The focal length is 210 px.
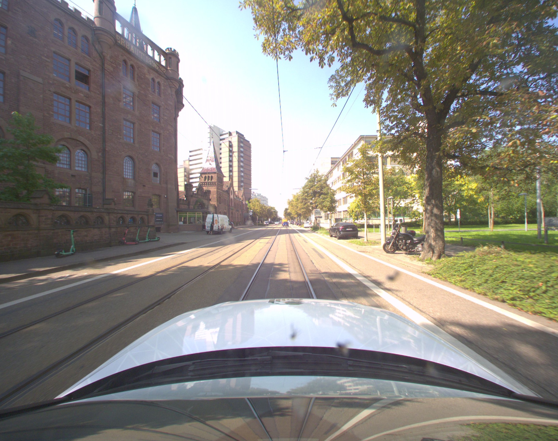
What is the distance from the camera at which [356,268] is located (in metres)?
7.03

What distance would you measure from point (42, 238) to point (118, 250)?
2921mm

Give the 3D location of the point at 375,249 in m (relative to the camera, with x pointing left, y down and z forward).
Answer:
(-4.98, 1.61, 11.28)

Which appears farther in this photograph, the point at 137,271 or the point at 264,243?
the point at 264,243

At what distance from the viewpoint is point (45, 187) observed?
10541 millimetres

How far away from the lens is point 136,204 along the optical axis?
75.5ft

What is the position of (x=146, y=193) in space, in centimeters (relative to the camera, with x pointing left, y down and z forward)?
(1570, -289, 2402)

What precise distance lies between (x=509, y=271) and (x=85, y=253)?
605 inches

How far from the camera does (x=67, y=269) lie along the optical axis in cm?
749

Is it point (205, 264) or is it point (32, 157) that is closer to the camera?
point (205, 264)

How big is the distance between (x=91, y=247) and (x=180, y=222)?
56.4ft

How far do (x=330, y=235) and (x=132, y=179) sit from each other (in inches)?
870

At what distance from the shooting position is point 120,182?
21516 millimetres

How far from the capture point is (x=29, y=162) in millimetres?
9947

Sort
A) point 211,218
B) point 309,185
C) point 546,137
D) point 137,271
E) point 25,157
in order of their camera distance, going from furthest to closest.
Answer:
point 309,185, point 211,218, point 25,157, point 137,271, point 546,137

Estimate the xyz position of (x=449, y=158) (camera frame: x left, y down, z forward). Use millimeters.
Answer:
(-7217, -2593, 9060)

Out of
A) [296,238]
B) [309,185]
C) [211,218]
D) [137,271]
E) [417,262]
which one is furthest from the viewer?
[309,185]

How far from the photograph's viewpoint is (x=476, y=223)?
34223mm

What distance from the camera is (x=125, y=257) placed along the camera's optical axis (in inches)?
404

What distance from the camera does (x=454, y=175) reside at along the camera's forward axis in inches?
399

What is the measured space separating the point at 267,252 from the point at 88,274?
6.65 metres

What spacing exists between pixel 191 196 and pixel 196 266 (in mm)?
31144

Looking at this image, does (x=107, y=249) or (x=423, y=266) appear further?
(x=107, y=249)
